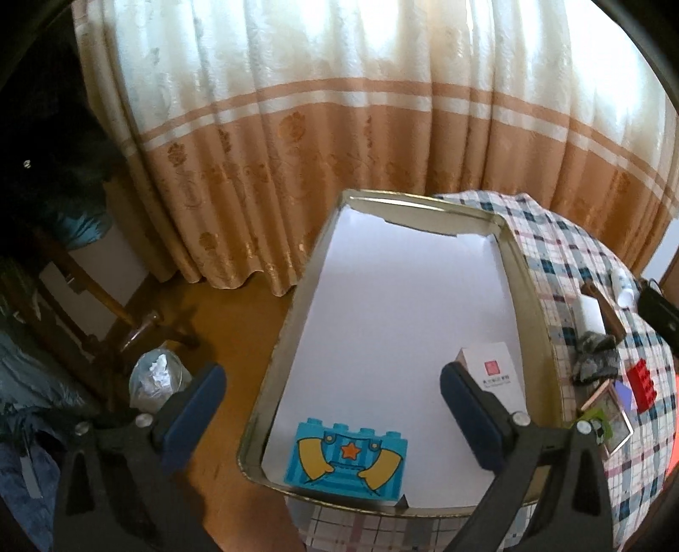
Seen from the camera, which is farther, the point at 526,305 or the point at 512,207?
the point at 512,207

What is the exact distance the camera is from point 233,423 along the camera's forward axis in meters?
0.730

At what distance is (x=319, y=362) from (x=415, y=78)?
1.746 feet

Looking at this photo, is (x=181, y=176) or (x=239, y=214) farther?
(x=239, y=214)

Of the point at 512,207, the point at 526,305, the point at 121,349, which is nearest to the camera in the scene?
the point at 526,305

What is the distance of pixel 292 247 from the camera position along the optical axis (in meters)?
0.794

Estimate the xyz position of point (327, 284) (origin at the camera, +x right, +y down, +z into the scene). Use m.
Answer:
(-0.004, -0.005, 0.237)

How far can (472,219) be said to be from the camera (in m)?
0.264

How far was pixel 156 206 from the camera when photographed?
0.766 m

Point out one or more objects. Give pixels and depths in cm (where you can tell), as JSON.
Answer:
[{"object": "small white box", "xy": [492, 372], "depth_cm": 15.1}, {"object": "chair", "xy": [99, 291]}, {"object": "red brick", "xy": [643, 382]}, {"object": "curtain", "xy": [340, 128], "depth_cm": 51.0}, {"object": "blue toy brick", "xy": [346, 457], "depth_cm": 11.8}, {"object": "metal tray", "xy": [297, 306], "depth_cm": 18.1}]

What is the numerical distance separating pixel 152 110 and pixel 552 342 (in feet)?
3.275

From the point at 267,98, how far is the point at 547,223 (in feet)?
1.965

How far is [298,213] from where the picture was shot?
0.692m

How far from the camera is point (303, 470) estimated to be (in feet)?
0.370

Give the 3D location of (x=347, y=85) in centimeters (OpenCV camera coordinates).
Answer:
(3.0, -40.5, 39.7)

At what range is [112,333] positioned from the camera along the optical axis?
78.8 centimetres

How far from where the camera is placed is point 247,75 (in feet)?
1.379

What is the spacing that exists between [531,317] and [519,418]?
0.156 meters
